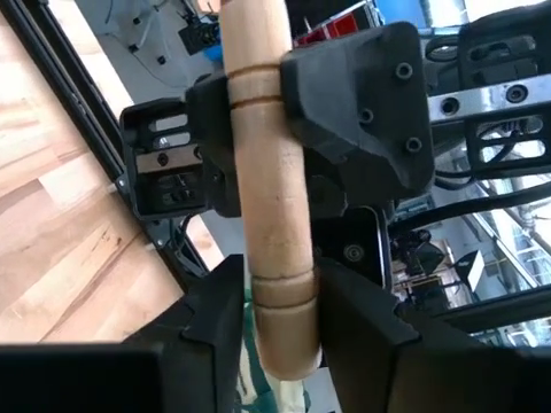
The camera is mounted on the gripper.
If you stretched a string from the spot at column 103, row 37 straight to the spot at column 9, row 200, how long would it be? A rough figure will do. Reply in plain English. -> I get 7 ft.
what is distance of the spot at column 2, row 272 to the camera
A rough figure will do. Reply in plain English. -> Its depth is about 1 ft.
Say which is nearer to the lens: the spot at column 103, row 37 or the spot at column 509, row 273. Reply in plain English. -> That's the spot at column 103, row 37.
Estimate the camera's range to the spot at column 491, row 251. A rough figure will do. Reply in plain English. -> The camera is 17 ft from the spot at column 491, row 251.
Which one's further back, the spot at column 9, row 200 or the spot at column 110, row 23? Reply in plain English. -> The spot at column 110, row 23 sits farther back.
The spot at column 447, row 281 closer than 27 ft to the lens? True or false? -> True
